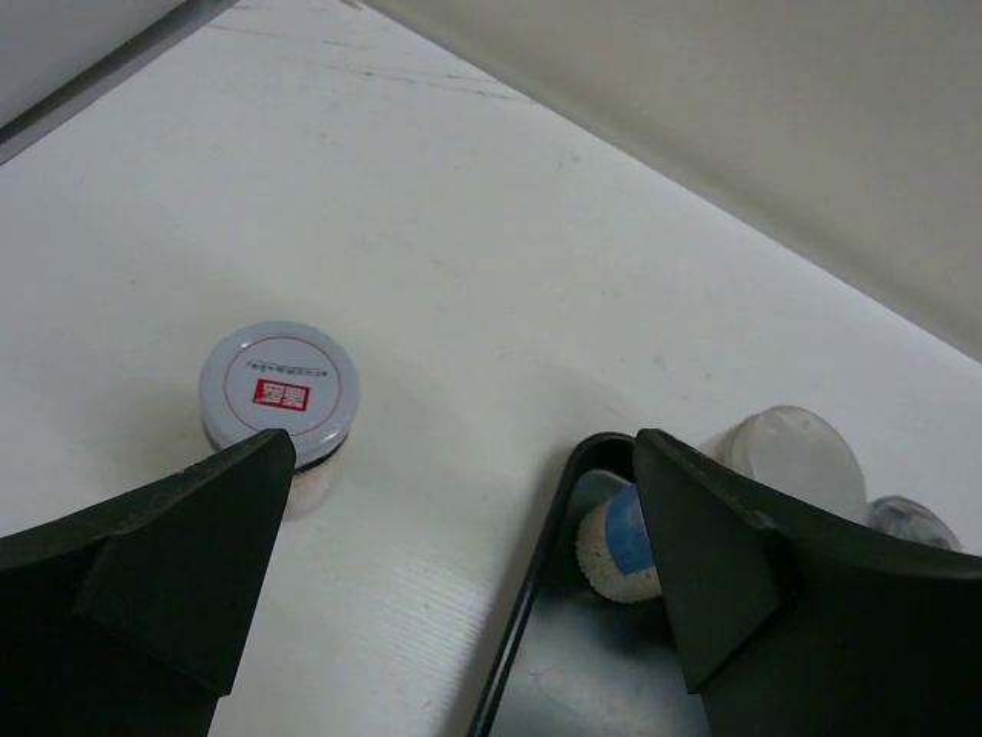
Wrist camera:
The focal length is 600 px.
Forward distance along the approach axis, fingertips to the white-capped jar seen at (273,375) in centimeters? ~7.1 cm
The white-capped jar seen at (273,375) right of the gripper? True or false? false
